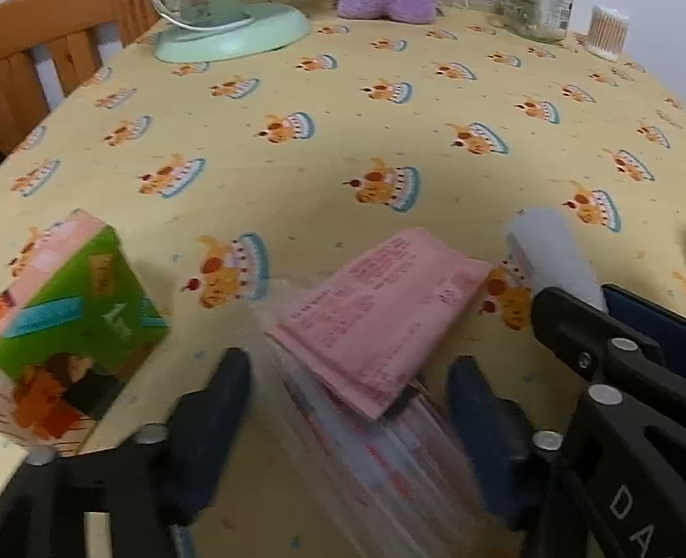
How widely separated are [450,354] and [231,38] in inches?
13.61

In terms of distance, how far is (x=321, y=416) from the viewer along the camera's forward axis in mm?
114

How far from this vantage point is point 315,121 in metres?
0.236

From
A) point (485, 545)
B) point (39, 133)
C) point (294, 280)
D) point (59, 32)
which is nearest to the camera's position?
point (485, 545)

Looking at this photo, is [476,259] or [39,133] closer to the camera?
[476,259]

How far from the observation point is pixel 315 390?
117 millimetres

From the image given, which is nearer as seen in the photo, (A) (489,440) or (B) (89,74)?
(A) (489,440)

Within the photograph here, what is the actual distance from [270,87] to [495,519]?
0.295 metres

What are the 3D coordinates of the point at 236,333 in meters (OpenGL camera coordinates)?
(-0.039, -0.020, -0.141)

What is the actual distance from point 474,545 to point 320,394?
0.066 m

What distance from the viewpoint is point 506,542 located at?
93 millimetres

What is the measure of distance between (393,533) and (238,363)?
6.5 centimetres

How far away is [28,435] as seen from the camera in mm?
84

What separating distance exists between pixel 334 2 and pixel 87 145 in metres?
0.388

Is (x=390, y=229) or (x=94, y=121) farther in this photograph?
(x=94, y=121)

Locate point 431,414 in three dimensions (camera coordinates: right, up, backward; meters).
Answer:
(0.027, -0.041, -0.114)

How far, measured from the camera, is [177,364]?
132 mm

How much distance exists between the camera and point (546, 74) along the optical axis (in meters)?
0.313

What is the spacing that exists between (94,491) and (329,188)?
0.541ft

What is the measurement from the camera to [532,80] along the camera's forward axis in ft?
0.975

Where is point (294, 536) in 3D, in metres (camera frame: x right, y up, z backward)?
(-0.014, -0.074, -0.097)

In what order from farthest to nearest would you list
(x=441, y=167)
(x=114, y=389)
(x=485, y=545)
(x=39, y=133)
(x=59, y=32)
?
(x=59, y=32)
(x=39, y=133)
(x=441, y=167)
(x=114, y=389)
(x=485, y=545)

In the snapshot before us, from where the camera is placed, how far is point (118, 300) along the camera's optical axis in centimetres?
11.0
